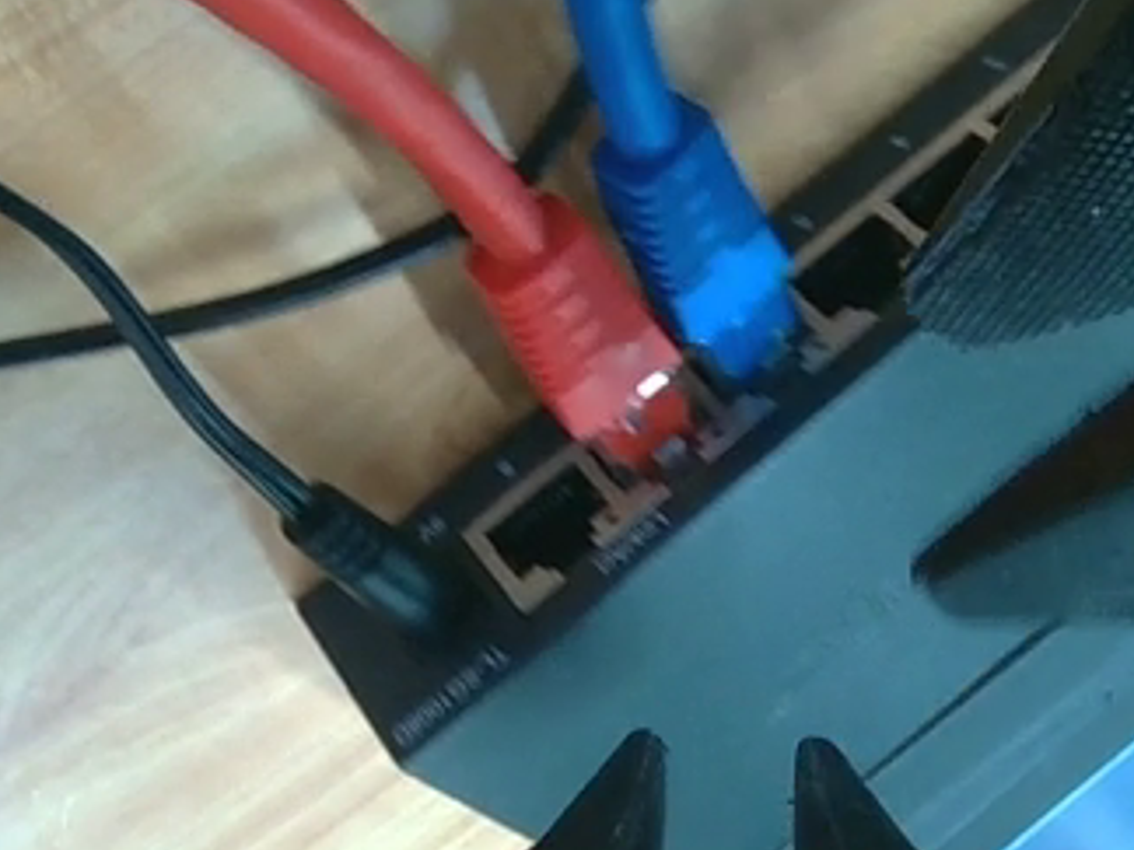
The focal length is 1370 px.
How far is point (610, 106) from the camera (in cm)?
11.4
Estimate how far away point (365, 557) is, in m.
0.129
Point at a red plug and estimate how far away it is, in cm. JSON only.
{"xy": [596, 358], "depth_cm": 13.0}
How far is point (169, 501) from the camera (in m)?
0.132
